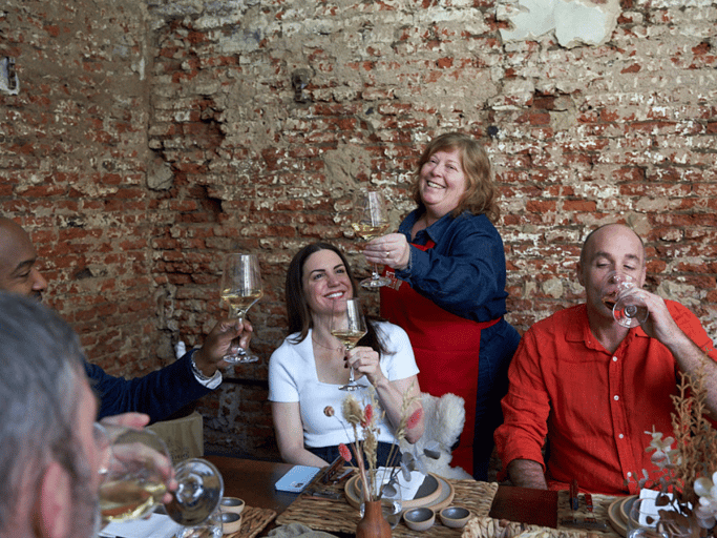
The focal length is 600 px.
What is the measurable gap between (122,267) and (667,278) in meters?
3.06

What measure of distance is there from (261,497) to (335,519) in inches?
10.5

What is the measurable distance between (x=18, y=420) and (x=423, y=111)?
2.93 meters

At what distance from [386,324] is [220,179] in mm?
1696

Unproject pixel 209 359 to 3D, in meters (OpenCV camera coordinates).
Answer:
(-0.48, 0.29, 1.95)

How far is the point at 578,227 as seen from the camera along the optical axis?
300 cm

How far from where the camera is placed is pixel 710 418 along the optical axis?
1.88 m

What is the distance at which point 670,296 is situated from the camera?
286cm

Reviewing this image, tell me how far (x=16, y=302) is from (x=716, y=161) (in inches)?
117

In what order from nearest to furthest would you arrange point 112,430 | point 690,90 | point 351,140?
point 112,430
point 690,90
point 351,140

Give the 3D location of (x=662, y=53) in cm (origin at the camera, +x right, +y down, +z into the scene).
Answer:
(143, -101, 279)

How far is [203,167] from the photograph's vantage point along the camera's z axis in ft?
12.3

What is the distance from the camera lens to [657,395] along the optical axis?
79.4 inches

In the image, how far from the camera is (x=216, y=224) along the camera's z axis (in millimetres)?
3741

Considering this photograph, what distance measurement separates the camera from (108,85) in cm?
355

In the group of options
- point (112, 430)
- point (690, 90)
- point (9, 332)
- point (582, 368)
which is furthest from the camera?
point (690, 90)

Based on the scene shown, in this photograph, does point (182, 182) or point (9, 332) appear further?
point (182, 182)

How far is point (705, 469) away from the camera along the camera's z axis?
38.8 inches

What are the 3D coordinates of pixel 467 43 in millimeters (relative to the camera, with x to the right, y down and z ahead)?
(568, -1170, 3107)

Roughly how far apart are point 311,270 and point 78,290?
167 centimetres

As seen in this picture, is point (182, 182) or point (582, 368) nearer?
point (582, 368)

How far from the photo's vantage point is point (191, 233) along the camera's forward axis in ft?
12.5

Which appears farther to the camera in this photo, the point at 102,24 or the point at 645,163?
the point at 102,24
